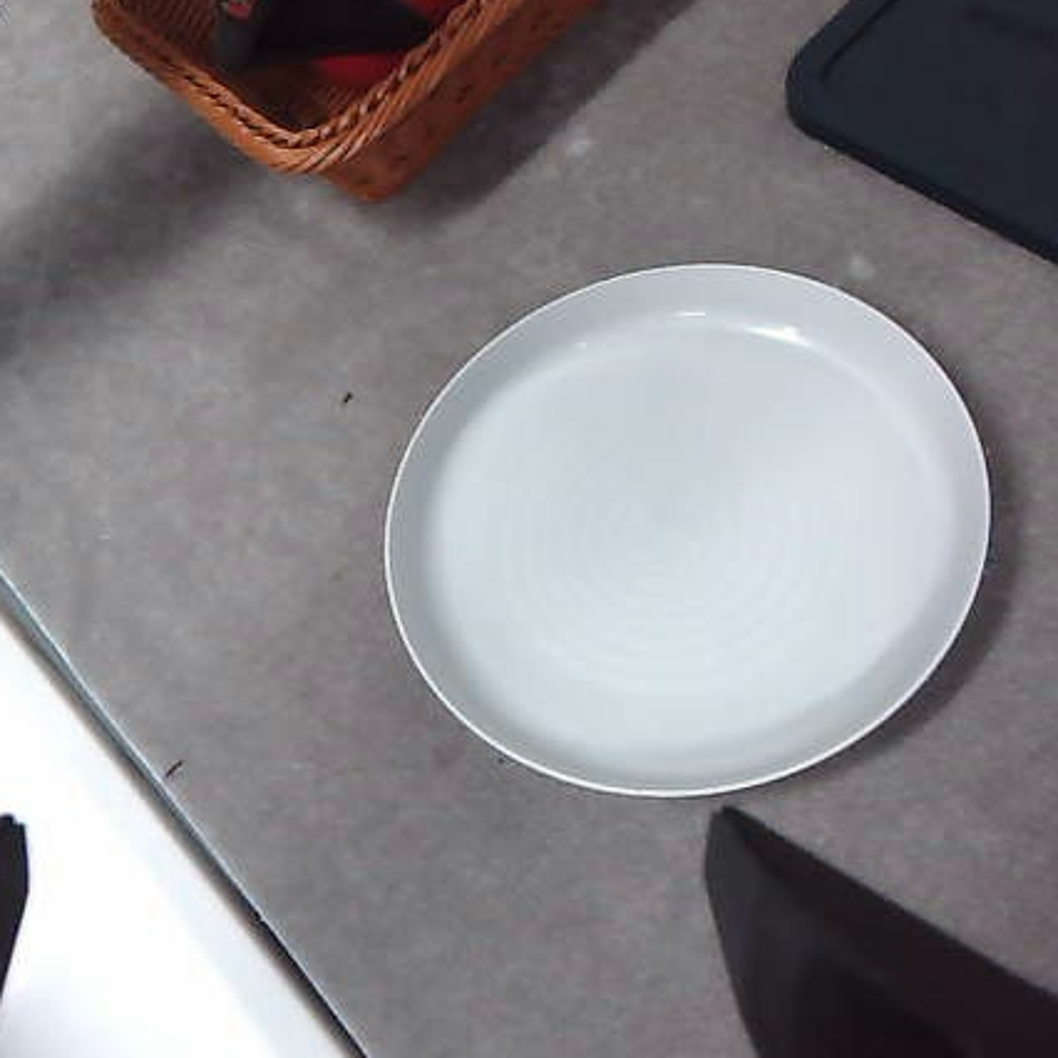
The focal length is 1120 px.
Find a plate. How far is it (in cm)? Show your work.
Location: (686, 517)
Edges: (386, 531), (987, 531)
Size in pixels = 987 - 386 = 601 px
Actual size ~ 18.5 cm
Depth = focal length * actual size / size in pixels = 1120 * 18.5 / 601 = 34.5 cm
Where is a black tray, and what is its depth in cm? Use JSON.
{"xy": [989, 95], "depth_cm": 38.6}
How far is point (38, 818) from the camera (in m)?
0.42
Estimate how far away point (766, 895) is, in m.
0.10
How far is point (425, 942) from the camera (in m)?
0.35
